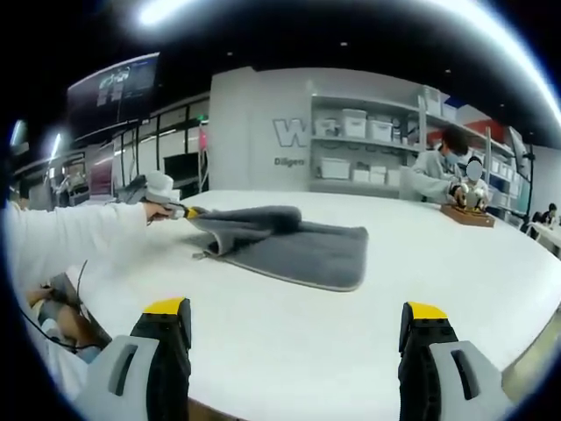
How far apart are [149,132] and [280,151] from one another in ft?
11.912

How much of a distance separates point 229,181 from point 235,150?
1.720 ft

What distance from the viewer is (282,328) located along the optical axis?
23.6cm

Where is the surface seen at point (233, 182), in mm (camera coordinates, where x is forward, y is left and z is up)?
(2879, 929, 588)

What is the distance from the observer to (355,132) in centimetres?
193.8

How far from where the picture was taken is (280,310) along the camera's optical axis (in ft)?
0.886

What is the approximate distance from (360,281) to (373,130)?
6.990ft

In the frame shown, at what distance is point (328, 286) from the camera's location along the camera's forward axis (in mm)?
323

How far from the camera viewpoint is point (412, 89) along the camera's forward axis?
2.040 metres

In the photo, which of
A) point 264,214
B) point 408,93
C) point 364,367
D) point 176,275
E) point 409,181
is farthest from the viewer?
point 408,93

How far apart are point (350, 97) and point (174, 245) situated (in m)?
2.306

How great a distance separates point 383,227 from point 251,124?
2.682 metres

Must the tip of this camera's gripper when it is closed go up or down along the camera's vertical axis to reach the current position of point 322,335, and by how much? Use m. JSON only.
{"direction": "down", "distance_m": 0.108}

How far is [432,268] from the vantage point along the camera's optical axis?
0.352m

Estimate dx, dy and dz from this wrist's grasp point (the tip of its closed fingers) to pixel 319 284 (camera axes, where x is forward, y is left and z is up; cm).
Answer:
(20.1, -4.2, -6.7)

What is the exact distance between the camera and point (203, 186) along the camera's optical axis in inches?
110.17

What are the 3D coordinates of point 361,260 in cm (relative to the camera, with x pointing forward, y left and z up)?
(40.4, -16.5, -9.8)

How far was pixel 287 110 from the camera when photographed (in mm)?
2533

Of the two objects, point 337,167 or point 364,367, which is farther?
point 337,167

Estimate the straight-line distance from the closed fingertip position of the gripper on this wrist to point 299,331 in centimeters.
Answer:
14.7

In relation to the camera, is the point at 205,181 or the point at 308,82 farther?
the point at 205,181

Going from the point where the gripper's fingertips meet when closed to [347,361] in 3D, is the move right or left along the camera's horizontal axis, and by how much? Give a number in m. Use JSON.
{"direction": "right", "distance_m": 0.060}

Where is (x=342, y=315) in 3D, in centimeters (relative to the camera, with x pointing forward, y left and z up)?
(25.8, -8.1, -15.2)

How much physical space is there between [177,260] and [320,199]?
80.4 centimetres

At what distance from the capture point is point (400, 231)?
1.911 ft

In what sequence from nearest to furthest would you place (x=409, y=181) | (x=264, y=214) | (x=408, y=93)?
(x=264, y=214) < (x=409, y=181) < (x=408, y=93)

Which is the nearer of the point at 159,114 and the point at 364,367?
the point at 364,367
